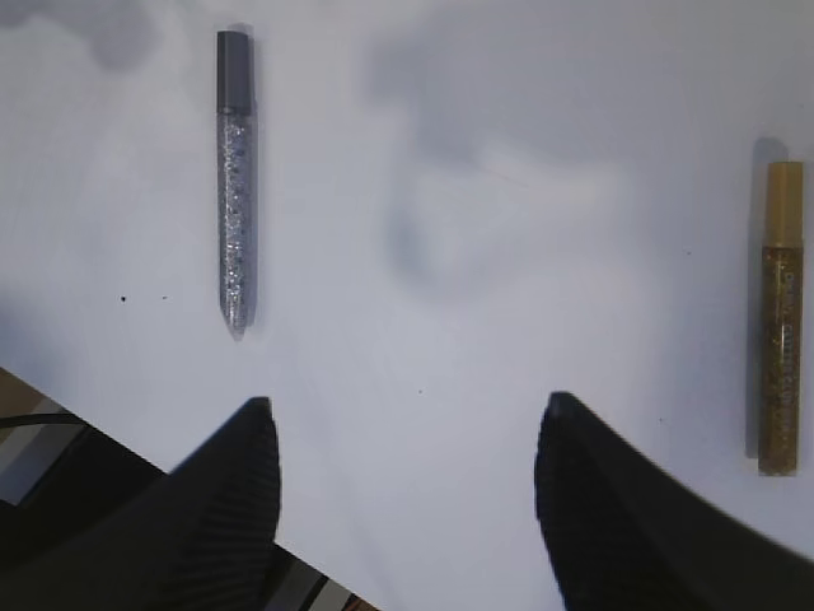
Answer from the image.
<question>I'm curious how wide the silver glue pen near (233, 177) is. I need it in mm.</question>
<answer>16 mm</answer>
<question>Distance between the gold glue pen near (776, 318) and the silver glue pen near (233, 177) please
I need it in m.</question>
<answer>0.225 m</answer>
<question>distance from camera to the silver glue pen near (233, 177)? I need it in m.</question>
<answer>0.263 m</answer>
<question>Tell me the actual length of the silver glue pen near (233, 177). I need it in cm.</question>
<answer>12.9 cm</answer>
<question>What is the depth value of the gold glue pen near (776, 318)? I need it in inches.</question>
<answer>9.6 in</answer>
